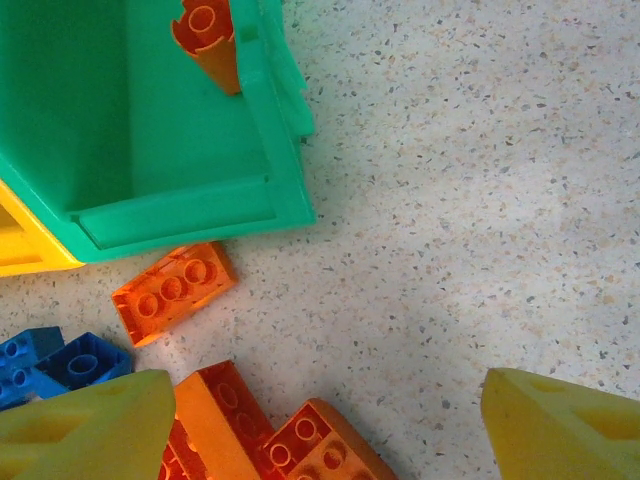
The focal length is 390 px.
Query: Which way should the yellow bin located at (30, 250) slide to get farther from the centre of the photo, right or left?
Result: left
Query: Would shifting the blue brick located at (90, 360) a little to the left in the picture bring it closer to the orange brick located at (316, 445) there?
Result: no
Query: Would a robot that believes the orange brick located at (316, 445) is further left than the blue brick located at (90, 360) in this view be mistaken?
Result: yes
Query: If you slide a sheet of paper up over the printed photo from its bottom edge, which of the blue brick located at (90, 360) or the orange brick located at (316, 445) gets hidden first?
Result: the orange brick
